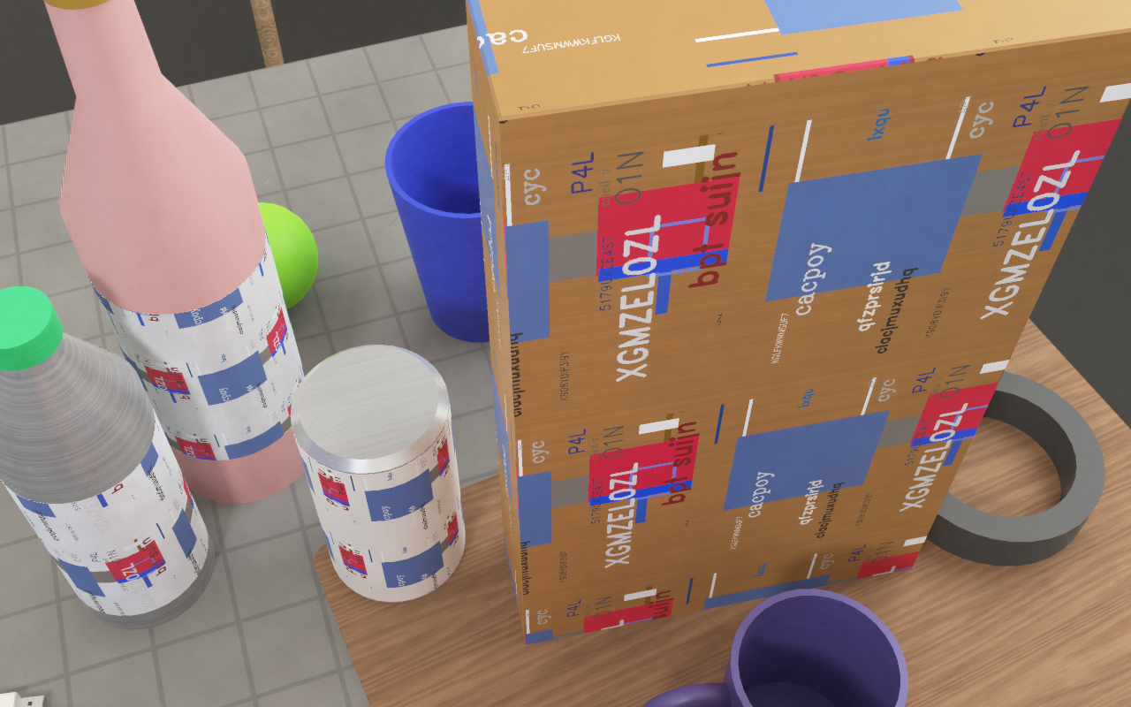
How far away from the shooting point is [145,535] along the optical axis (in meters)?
0.539

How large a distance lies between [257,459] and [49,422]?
0.143 m

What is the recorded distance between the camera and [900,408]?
0.487 m

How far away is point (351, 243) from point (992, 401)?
14.71 inches

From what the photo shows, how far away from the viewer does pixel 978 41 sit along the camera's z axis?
13.70 inches

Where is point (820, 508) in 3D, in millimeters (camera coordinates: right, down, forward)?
(110, 67, 538)

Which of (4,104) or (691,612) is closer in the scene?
(691,612)

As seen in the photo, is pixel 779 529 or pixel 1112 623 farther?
pixel 1112 623

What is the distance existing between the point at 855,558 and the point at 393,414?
0.753 feet

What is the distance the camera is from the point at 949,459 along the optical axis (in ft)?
1.734

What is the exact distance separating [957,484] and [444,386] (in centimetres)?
27.9

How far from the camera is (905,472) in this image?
0.529m

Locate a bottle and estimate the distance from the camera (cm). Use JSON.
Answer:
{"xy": [95, 471], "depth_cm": 49.2}

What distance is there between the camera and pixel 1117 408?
155.7 cm

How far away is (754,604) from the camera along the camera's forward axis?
0.596 m

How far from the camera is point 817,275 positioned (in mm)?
409

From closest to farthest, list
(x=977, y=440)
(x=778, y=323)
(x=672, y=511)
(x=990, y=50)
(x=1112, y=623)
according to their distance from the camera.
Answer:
1. (x=990, y=50)
2. (x=778, y=323)
3. (x=672, y=511)
4. (x=1112, y=623)
5. (x=977, y=440)

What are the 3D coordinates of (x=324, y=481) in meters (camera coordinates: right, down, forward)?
(-0.100, 0.053, 0.516)
